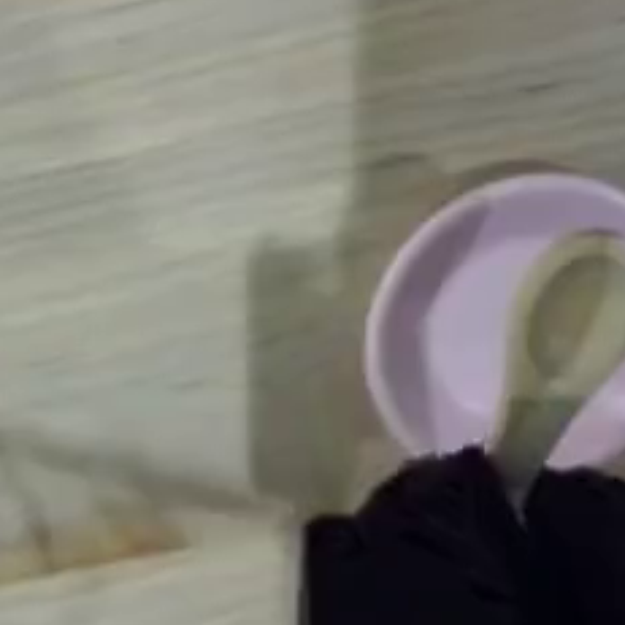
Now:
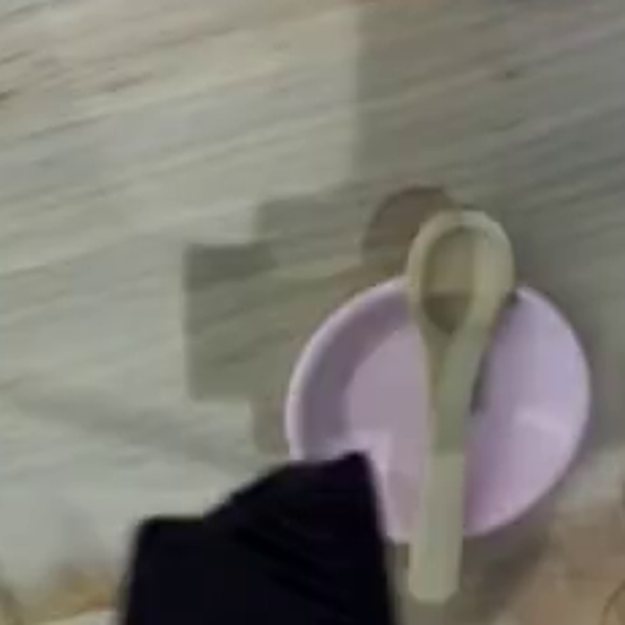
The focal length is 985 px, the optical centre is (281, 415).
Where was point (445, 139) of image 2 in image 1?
[555, 32]
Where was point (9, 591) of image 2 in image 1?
[47, 531]
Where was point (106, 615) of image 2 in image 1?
[154, 562]
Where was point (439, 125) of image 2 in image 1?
[551, 17]
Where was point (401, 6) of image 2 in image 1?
out of view
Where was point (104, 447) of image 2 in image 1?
[165, 369]
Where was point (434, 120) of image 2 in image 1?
[545, 10]
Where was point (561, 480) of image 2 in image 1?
out of view
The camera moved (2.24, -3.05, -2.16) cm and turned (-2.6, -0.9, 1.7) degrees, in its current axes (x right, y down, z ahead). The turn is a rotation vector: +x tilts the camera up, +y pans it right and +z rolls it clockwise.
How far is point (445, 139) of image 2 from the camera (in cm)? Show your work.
Same point in image 1: (555, 32)
Lens distortion: small
Corrected for the turn = (555, 32) rotated by (2.6, 0.9, -1.7) degrees = (565, -31)
Disparity in y = -31 − 139 = -170 px
Pixels from centre = -31 − 415 = -446 px
Depth = (focal length × move down − pixels from centre × move ahead) ÷ disparity = (985 × (-3.05) − (-446) × (-2.16)) ÷ (-170) = (-3004.25 − 963.36) ÷ (-170) = -3967.61 ÷ (-170) = 23.3 cm
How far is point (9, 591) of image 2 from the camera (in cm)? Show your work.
Same point in image 1: (47, 531)
Lens distortion: small
Corrected for the turn = (47, 531) rotated by (2.6, 0.9, -1.7) degrees = (67, 492)
Disparity in y = 492 − 591 = -99 px
Pixels from centre = 492 − 415 = 77 px
Depth = (focal length × move down − pixels from centre × move ahead) ÷ disparity = (985 × (-3.05) − 77 × (-2.16)) ÷ (-99) = (-3004.25 − (-166.32)) ÷ (-99) = -2837.93 ÷ (-99) = 28.7 cm
